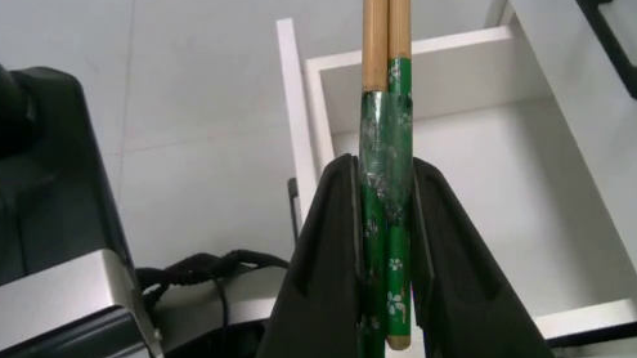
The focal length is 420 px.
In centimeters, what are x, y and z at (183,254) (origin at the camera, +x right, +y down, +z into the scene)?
(-30.1, 16.9, 96.9)

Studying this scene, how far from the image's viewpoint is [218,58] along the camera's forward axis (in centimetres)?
118.8

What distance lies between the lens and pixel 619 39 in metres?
0.268

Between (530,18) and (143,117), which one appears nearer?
(530,18)

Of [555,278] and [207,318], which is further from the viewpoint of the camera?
[207,318]

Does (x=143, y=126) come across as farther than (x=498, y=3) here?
Yes

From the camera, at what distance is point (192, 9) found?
50.62 inches

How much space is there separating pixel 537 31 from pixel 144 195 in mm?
935

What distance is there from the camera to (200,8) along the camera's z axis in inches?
50.51

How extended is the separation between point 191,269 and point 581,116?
1.883 ft

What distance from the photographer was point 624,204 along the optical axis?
29.5cm

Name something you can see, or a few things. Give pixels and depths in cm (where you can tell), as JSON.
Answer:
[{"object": "drawer", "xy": [313, 93], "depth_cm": 45.1}, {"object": "chopsticks", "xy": [389, 28]}]

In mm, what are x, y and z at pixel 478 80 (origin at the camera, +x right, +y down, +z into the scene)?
(194, -120, 500)

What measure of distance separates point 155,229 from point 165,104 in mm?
349

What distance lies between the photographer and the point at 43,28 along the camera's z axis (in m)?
1.367

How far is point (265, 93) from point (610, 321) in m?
0.936

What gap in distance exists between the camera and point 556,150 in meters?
0.524

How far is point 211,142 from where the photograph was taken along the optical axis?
1079 mm
